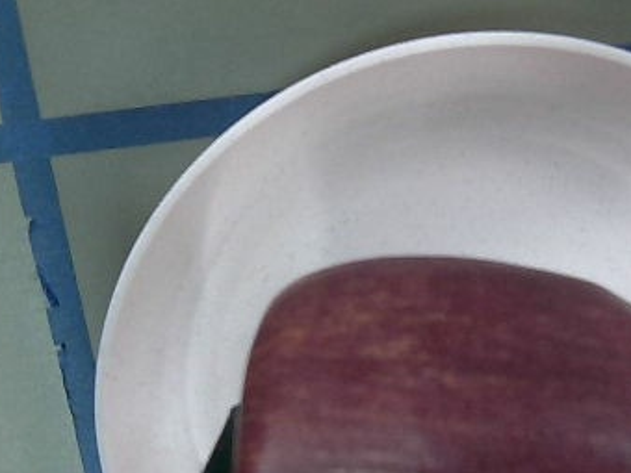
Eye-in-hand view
Of the apple @ 481,457 and the plate @ 535,141, which one is farther from the camera?
=> The plate
camera to the surface at 251,101 distance pls
=> Approx. 23.0 centimeters
Find the distance between the surface at 407,347 and the camera.
=> Approx. 11.6 centimeters
What's the camera's distance to the surface at 93,323?
=> Approx. 24.9 centimeters
Of the surface at 104,388 and the surface at 548,368, which is a longer way from the camera?
=> The surface at 104,388
Is the surface at 440,284 less than 20 centimeters from the camera?
=> Yes
Kindly provide the distance between the plate @ 535,141 and the surface at 440,284.
=> Approx. 11.0 centimeters
